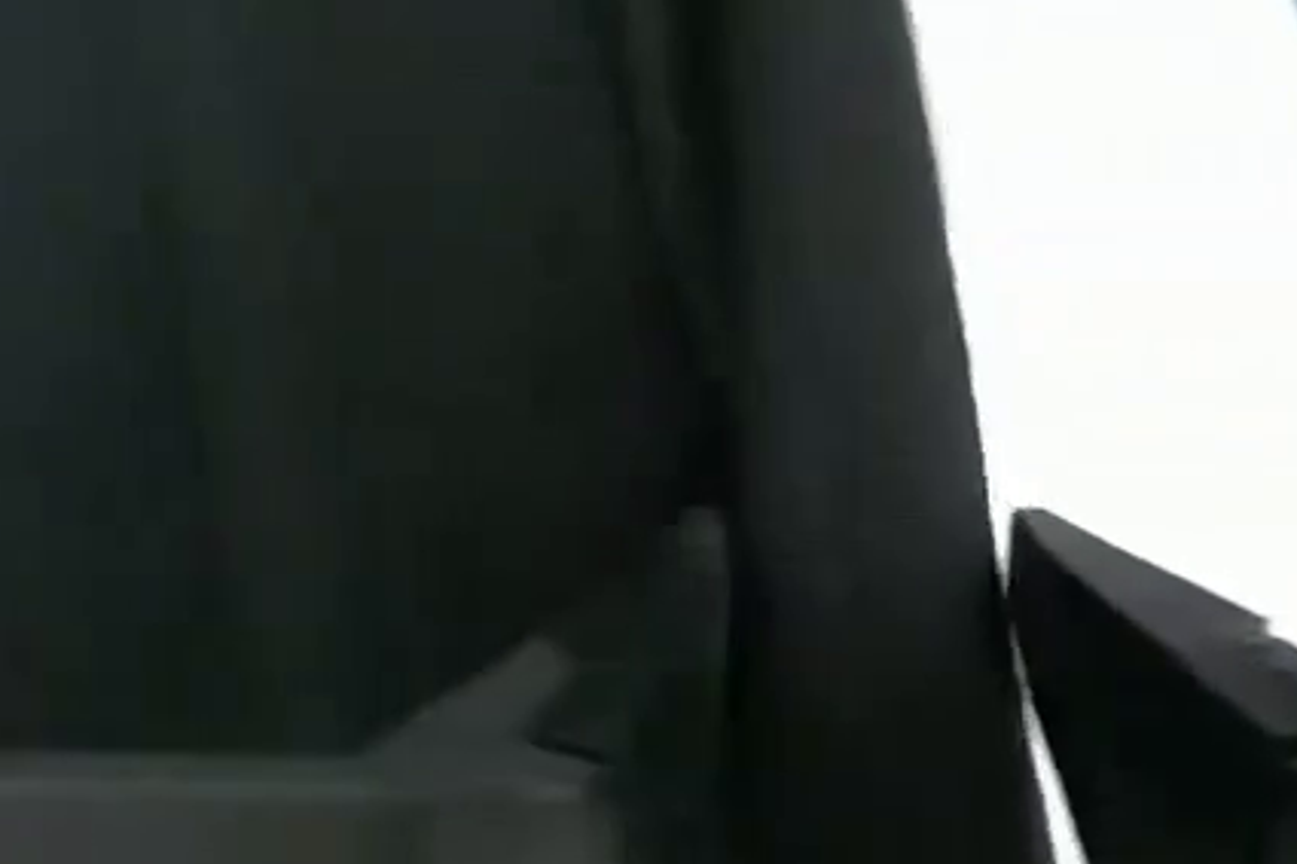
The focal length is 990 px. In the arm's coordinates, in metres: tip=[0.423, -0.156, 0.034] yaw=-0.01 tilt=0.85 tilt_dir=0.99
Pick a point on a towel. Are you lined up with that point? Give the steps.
Towel: pixel (837, 453)
Where the gripper would land if it went straight down: (874, 571)
Gap right in the picture: about -0.010 m
Gap up in the picture: about 0.010 m
Picture right, in the arm's axes = (cos(yaw), sin(yaw)) = (cos(-0.01), sin(-0.01)) = (1.000, -0.010)
Picture up, in the arm's axes = (-sin(yaw), cos(yaw)) = (0.010, 1.000)
Move = gap right * picture right + gap up * picture up = -0.010 * (1.000, -0.010) + 0.010 * (0.010, 1.000) = (-0.010, 0.010) m
New position = tip + move = (0.423, -0.156) + (-0.010, 0.010) = (0.413, -0.146) m
Length of the move = sqrt((-0.010)^2 + 0.010^2) = 0.014 m
Lined up (within 0.02 m)? 0.014 < 0.02, so yes
